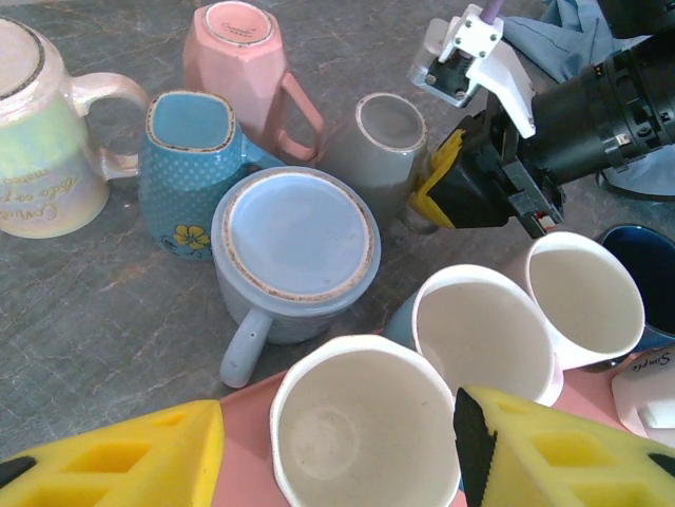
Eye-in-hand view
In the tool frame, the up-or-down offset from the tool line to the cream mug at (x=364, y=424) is 134 mm down.
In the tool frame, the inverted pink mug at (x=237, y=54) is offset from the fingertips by 66 mm left, 72 mm up and 227 mm forward.
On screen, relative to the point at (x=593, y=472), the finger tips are higher.
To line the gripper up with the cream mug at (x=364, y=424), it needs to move 17 mm right.
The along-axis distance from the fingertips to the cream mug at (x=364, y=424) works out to 116 mm.
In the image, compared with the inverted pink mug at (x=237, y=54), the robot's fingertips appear lower.
